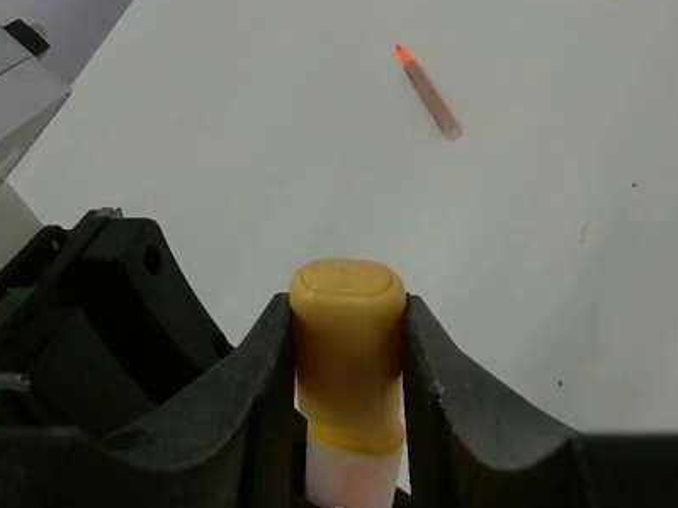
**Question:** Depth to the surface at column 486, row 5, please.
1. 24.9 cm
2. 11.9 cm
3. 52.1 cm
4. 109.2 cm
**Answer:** 3

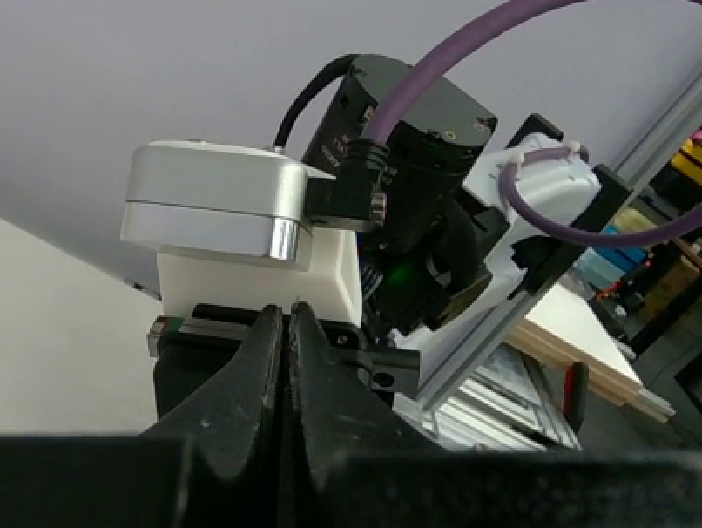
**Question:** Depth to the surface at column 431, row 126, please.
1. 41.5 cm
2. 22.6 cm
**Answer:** 2

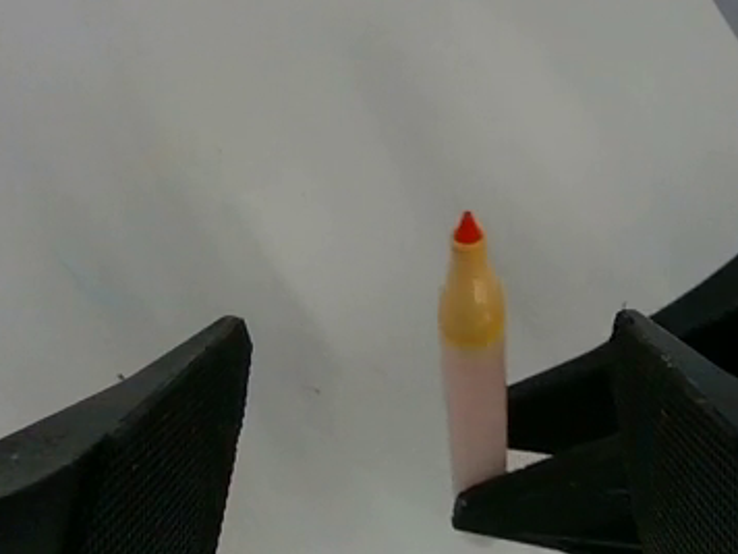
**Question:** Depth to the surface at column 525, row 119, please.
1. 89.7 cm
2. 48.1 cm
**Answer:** 2

